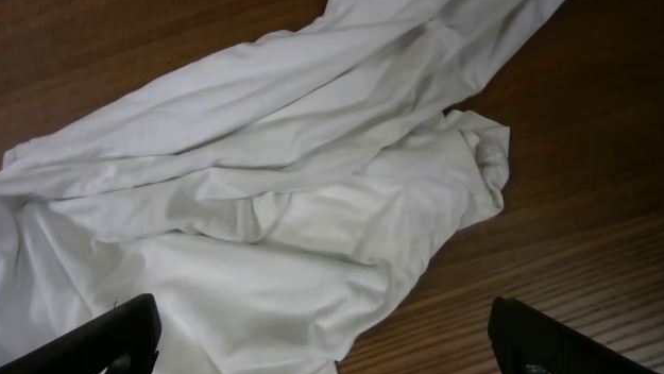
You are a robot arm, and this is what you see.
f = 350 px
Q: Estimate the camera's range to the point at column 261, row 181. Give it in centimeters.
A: 26.3cm
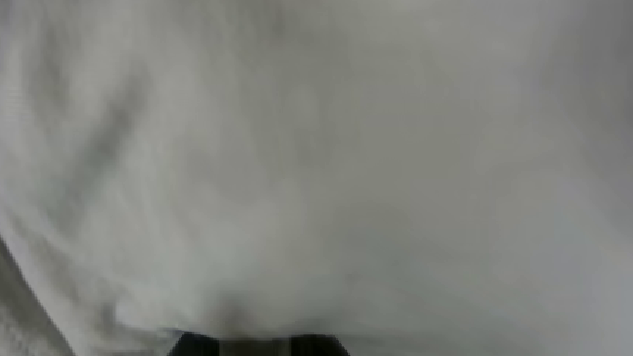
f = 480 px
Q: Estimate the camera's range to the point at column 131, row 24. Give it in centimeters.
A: 8.1cm
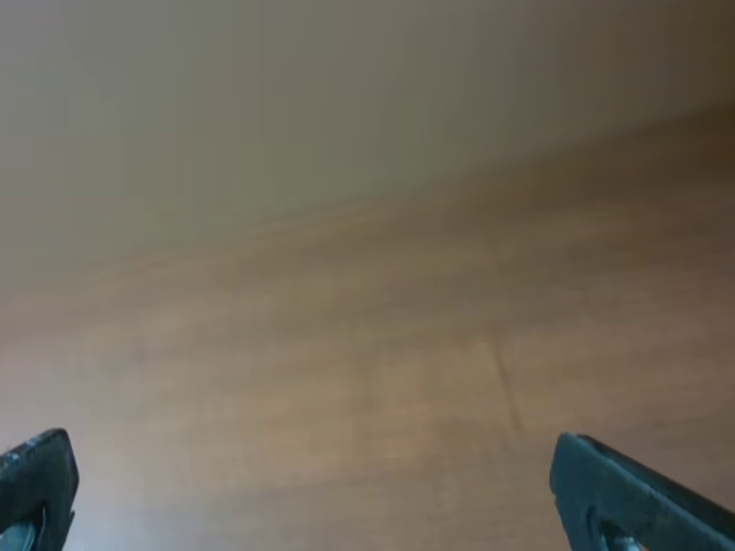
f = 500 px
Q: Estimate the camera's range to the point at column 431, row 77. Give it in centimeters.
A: 55.6cm
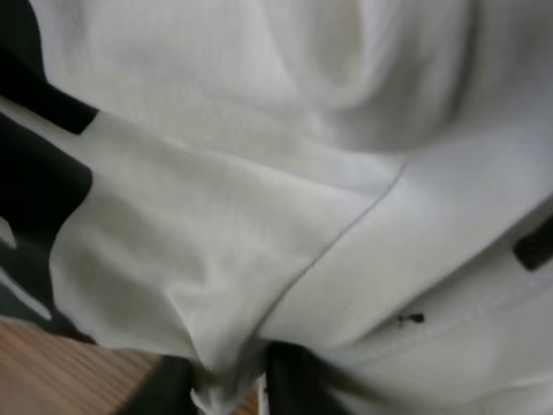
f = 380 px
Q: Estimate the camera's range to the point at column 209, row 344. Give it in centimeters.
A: 9.2cm
